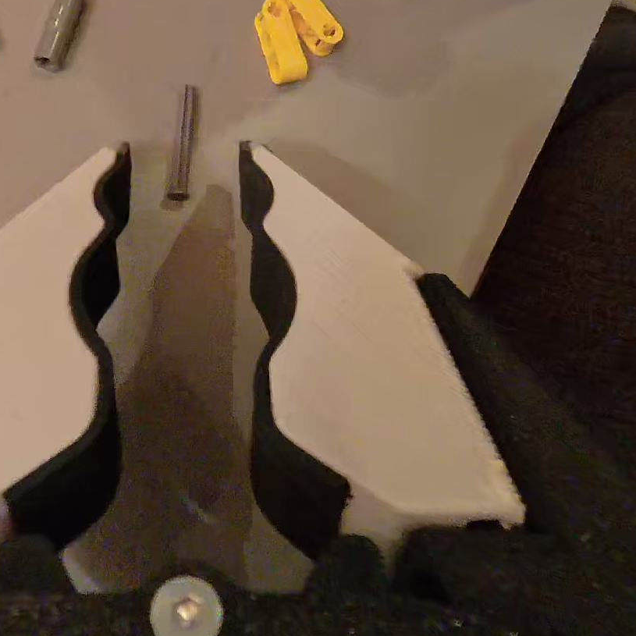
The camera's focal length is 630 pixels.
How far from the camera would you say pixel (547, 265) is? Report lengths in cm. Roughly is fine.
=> It's 19 cm away.
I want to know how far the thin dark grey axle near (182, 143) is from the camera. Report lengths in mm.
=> I'd estimate 151 mm.
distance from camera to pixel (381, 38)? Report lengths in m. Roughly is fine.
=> The depth is 0.18 m.
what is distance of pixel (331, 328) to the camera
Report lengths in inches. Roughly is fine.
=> 4 in from the camera.
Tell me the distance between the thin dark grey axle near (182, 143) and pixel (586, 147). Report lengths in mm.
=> About 136 mm.
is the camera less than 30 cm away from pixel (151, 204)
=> Yes
